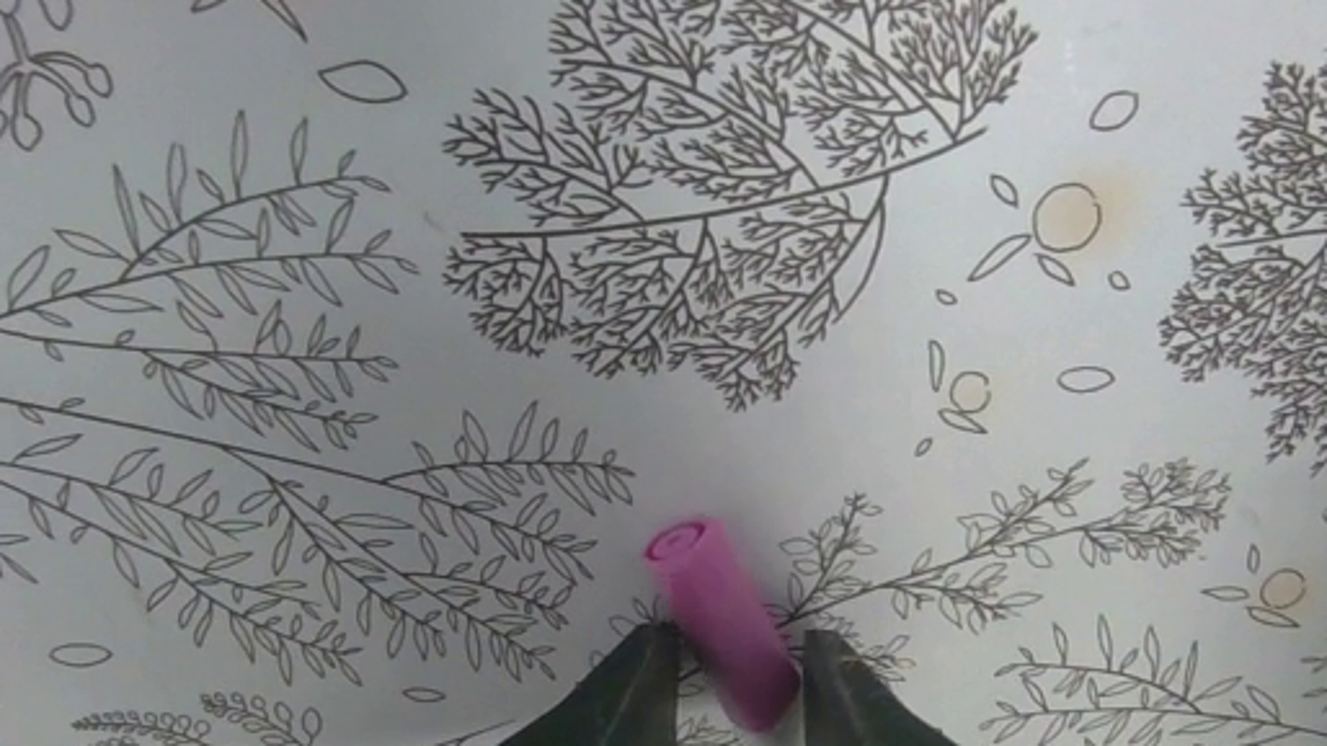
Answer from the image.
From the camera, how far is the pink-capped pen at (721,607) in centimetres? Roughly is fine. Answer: 15
